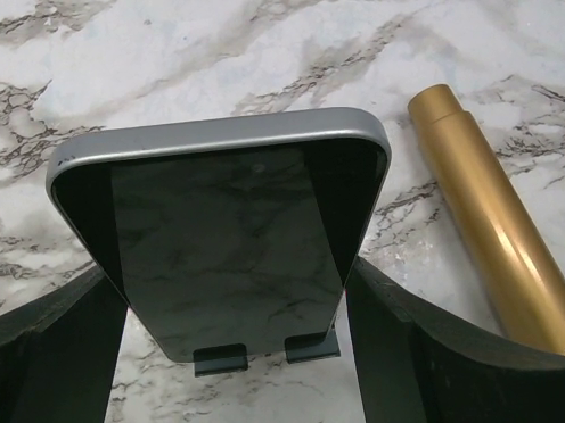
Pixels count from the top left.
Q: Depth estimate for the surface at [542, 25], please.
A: The distance from the camera to the surface at [542, 25] is 28.8 cm.
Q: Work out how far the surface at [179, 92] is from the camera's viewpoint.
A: The surface at [179, 92] appears at a camera distance of 27.1 cm.
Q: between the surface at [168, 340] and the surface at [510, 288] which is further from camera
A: Between the surface at [168, 340] and the surface at [510, 288], the one lying at greater depth is the surface at [510, 288].
